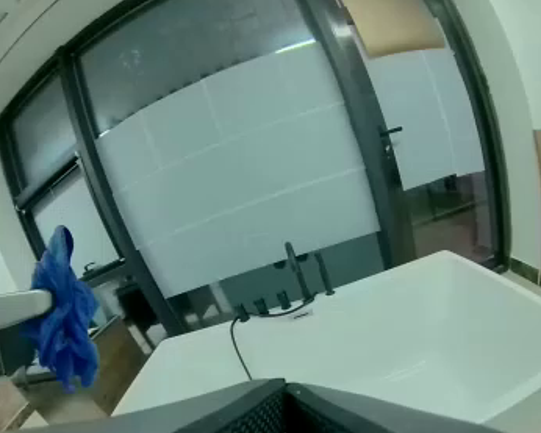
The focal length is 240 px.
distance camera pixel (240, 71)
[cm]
103.7 centimeters
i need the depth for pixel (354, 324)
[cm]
72.0 centimeters
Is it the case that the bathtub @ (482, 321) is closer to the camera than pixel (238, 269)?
yes
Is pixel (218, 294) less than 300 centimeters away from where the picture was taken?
yes
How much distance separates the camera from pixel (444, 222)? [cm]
103.6 centimeters
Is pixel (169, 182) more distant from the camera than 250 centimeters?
no
